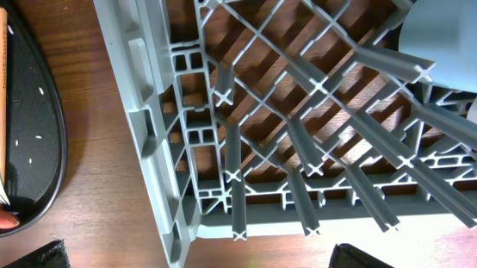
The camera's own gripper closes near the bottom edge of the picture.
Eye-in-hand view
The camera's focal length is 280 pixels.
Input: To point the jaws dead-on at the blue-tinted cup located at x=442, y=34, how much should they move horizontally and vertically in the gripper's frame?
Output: 14.3 cm right / 6.7 cm up
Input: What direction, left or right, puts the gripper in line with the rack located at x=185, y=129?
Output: left
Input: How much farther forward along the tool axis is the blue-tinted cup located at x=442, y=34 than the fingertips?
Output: 10.7 cm
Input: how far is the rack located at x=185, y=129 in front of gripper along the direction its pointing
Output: 17.1 cm
